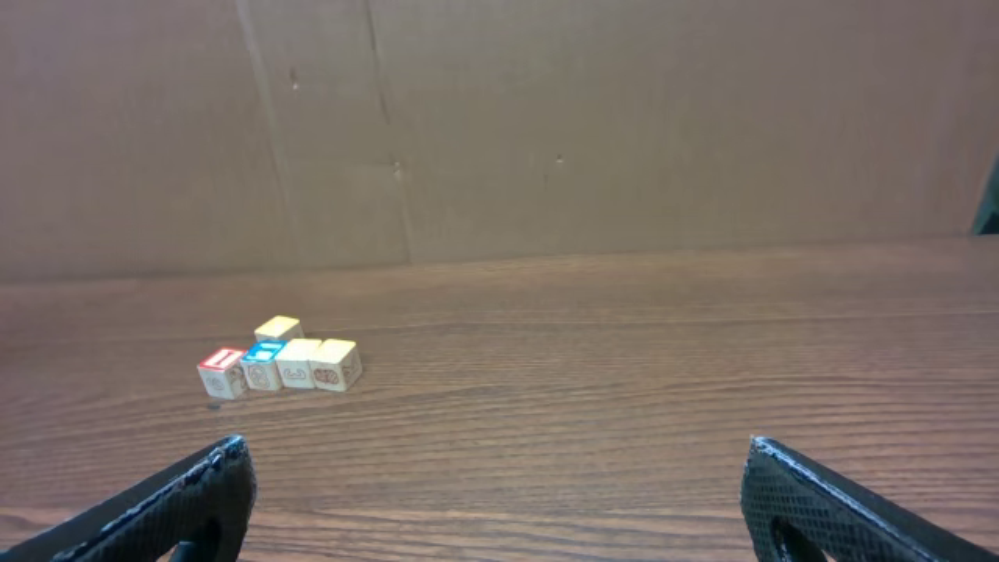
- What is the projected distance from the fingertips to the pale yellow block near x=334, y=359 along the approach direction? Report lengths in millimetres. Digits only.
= 275
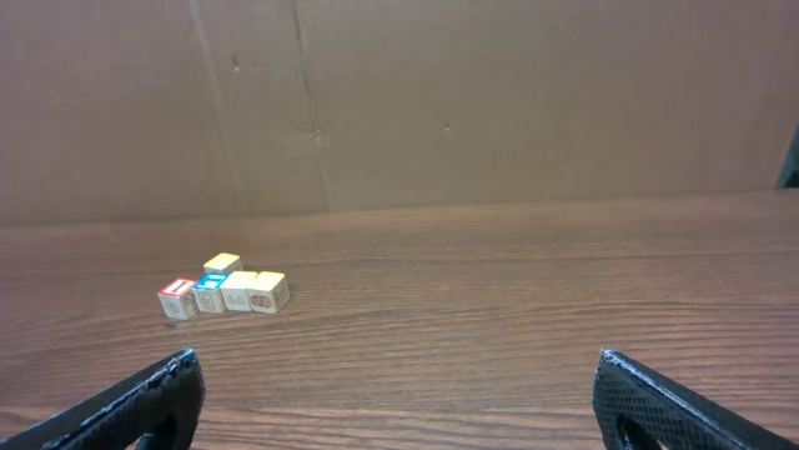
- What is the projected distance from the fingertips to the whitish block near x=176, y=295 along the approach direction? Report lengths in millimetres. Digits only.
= 272
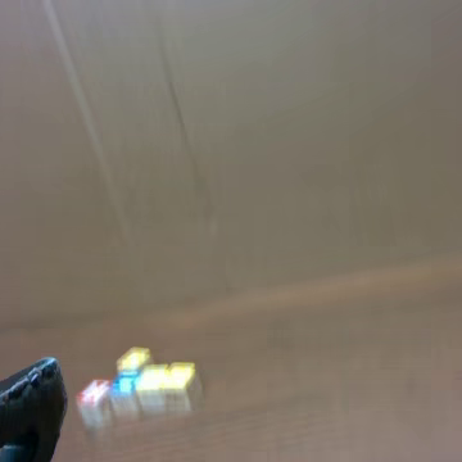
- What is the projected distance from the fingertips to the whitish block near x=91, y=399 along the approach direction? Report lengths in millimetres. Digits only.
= 249
